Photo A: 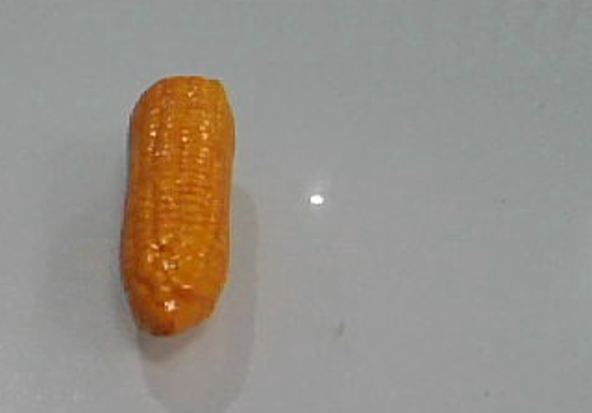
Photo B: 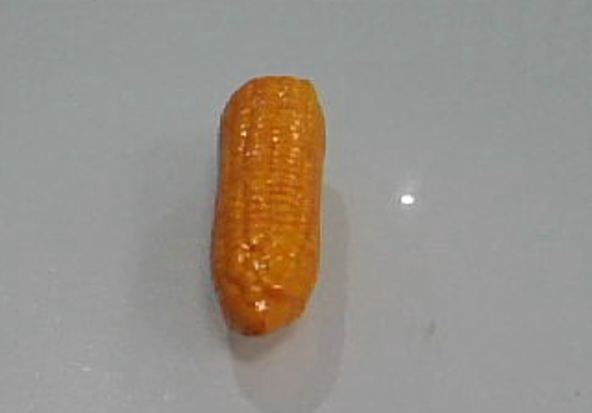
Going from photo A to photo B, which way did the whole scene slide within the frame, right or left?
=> right
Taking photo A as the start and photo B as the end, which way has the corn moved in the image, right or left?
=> right
